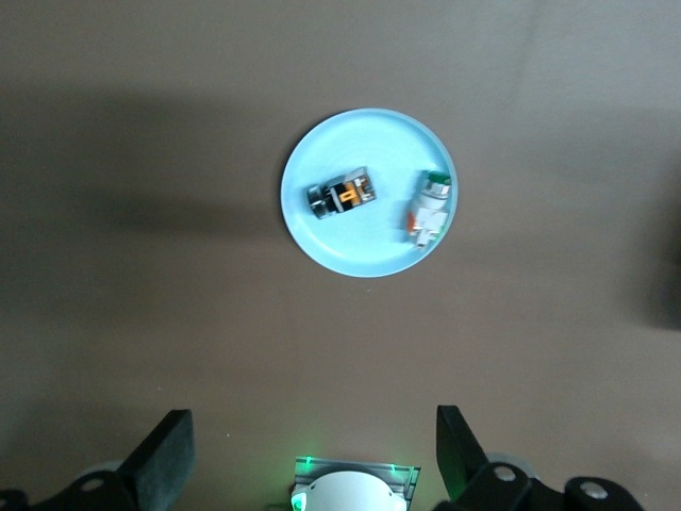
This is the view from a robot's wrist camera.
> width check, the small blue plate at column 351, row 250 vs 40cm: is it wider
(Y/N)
N
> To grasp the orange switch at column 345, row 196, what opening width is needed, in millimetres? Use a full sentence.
The real width of the orange switch at column 345, row 196 is roughly 37mm.
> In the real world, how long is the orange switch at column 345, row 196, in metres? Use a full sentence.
The true length of the orange switch at column 345, row 196, not its pixel size, is 0.067m.
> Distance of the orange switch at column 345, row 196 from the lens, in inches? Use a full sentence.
The distance from the camera to the orange switch at column 345, row 196 is 16.5in.
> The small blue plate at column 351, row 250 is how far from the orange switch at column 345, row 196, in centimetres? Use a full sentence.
The direct distance between the orange switch at column 345, row 196 and the small blue plate at column 351, row 250 works out to 8.2cm.
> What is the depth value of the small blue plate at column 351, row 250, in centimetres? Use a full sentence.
Seen from the camera, the small blue plate at column 351, row 250 lies at a depth of 48.1cm.
